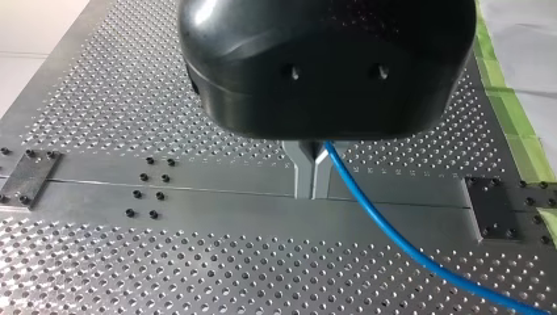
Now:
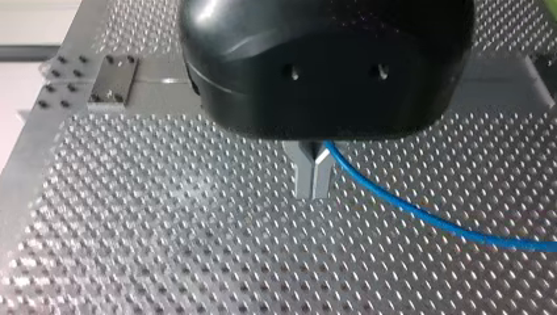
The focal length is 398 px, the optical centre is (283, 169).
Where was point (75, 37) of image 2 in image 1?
[7, 125]
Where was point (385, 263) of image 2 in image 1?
out of view
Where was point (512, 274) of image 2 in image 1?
out of view
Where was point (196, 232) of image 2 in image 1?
out of view
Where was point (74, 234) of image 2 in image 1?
out of view
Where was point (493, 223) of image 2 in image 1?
out of view
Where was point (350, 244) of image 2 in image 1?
out of view
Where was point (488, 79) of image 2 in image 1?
[416, 203]
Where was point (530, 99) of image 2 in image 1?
[457, 230]
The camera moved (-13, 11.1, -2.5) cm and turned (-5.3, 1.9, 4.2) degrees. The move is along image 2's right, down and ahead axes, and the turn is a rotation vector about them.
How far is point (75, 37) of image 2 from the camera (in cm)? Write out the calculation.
Match in image 1: (7, 125)
Lens distortion: small
Corrected for the turn = (7, 125) rotated by (5.3, -1.9, -4.2) degrees = (-21, 107)
Shift in x = -21 - 75 = -96 px
Pixels from centre = -21 - 283 = -304 px
Depth = (focal length · move right - pixels from centre · move ahead) / shift = (398 · (-13) - (-304) · (-2.5)) / (-96) = (-5174 - 760) / (-96) = -5934 / (-96) = 61.8 cm
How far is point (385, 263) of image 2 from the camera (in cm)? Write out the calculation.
Match in image 1: out of view, so can't triangulate
Depth ≈ 41.2 cm
